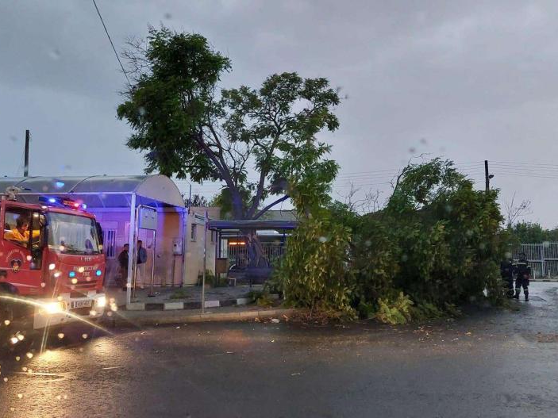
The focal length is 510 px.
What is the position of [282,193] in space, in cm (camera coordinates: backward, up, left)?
(-2245, 69, -18)

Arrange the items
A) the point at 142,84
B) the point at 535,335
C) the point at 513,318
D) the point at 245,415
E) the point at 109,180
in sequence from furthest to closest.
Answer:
1. the point at 142,84
2. the point at 109,180
3. the point at 513,318
4. the point at 535,335
5. the point at 245,415

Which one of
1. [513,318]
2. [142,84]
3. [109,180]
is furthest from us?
[142,84]

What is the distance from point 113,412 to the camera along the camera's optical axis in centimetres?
503

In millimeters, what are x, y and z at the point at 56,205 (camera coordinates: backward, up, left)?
(-9895, 77, 4255)

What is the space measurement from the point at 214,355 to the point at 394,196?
27.2ft

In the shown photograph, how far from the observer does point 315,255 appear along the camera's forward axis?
12.0 m

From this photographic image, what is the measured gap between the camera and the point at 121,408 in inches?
202

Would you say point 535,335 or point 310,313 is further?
point 310,313

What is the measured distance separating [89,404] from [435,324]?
8.12 meters

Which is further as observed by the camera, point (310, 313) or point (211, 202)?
point (211, 202)

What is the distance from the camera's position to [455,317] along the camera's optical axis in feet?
40.8

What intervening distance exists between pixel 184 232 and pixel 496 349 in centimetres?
1231

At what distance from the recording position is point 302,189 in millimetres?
12799

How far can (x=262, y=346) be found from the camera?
28.2 ft

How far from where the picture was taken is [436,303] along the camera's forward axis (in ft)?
42.8

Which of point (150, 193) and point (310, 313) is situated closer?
point (310, 313)

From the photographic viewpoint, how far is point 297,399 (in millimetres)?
5452

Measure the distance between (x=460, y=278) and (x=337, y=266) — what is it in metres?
3.53

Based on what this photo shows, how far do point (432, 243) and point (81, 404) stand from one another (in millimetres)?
9572

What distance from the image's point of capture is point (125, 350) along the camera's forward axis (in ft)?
27.1

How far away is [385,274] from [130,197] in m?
8.27

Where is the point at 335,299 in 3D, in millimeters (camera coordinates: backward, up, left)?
(-12034, -2118, -1321)
